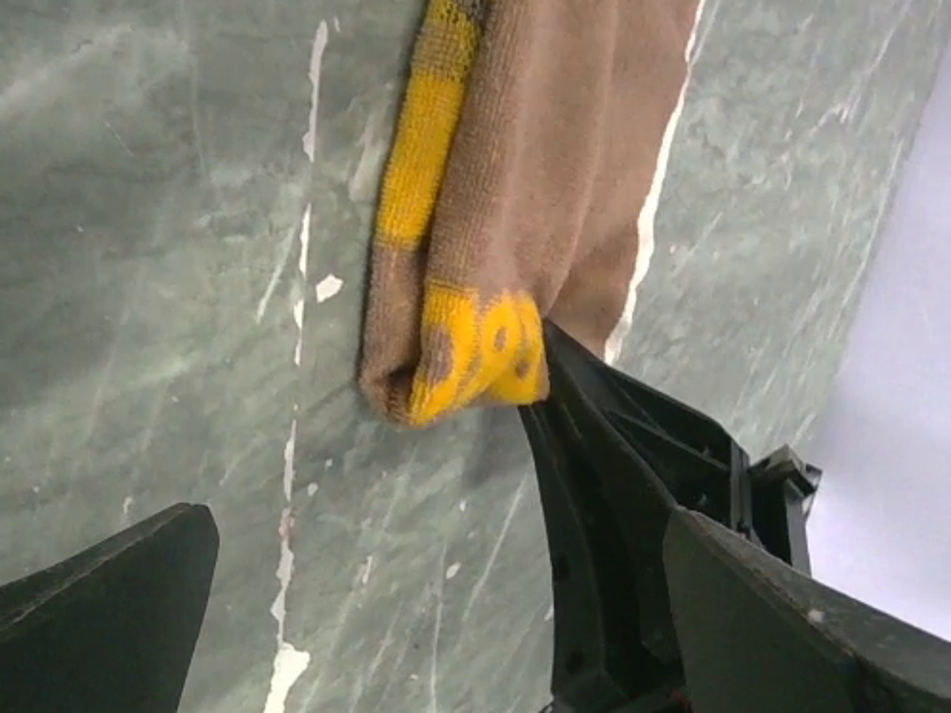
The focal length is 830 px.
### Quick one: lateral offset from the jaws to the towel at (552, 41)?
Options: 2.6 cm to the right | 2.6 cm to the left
2.6 cm to the right

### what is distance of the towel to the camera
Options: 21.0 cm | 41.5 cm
21.0 cm

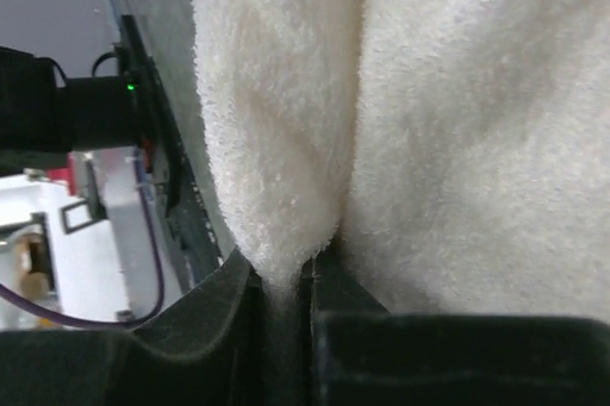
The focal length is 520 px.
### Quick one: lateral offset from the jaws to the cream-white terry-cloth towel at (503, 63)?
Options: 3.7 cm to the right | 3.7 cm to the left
3.7 cm to the right

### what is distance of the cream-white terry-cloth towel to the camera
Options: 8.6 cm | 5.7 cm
8.6 cm

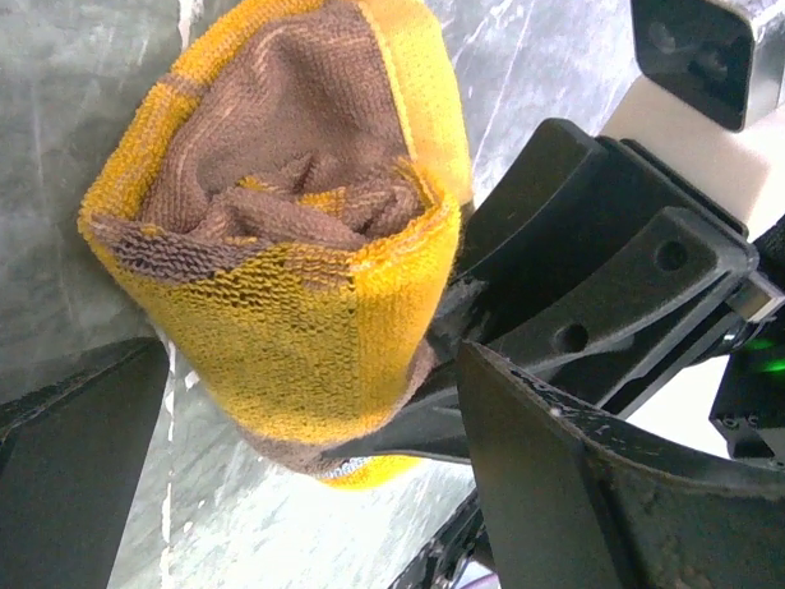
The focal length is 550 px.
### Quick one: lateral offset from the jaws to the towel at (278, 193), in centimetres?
0.5 cm to the left.

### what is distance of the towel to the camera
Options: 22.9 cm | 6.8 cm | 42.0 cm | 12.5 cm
12.5 cm

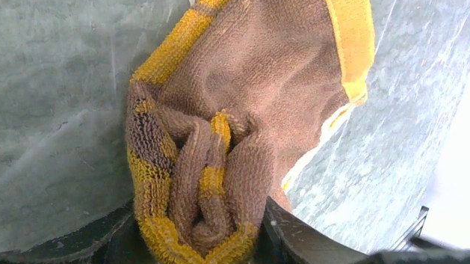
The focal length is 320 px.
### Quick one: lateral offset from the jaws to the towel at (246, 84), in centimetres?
1.9 cm to the right.

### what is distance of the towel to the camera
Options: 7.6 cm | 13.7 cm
13.7 cm

